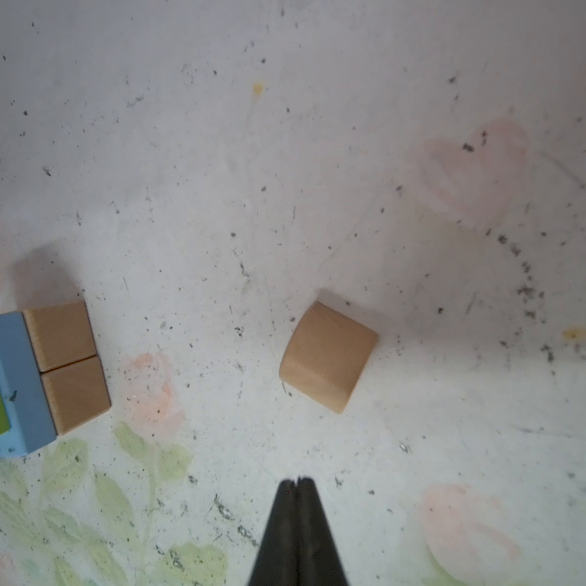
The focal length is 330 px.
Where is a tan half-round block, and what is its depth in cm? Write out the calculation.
Pixel: (328, 355)
Edge pixels: (306, 394), (347, 317)
Size in pixels = √((347 - 306)² + (394 - 317)²) = 87 px
Physical size ≈ 3.3 cm
Distance = focal length × physical size / size in pixels = 330 × 3.3 / 87 = 12.5 cm
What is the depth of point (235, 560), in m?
0.174
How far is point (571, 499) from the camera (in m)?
0.118
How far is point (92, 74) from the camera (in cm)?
15.7
